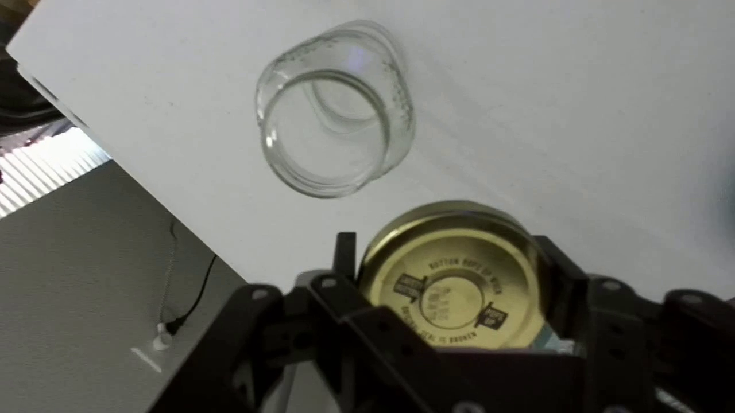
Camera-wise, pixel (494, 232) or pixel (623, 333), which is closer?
pixel (623, 333)

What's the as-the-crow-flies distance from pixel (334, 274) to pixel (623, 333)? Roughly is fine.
7 centimetres

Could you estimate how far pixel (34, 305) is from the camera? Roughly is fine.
67 centimetres

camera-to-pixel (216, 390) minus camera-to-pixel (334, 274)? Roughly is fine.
-4 centimetres

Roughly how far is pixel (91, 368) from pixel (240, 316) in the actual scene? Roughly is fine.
76 centimetres

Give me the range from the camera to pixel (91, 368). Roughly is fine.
69 centimetres

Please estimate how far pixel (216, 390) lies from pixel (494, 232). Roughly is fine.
9 centimetres

